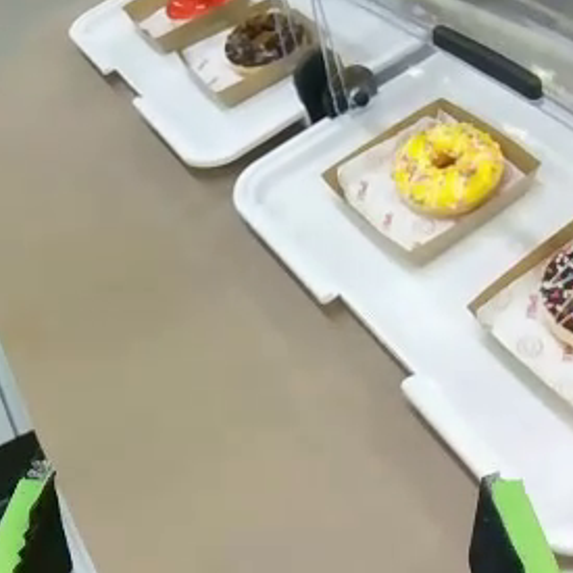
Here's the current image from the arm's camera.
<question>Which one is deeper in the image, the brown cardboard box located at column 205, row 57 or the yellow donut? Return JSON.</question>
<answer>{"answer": "brown cardboard box"}</answer>
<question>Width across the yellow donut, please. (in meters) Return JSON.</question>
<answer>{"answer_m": 0.093}</answer>
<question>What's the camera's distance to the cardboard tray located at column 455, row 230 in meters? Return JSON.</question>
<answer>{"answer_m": 0.591}</answer>
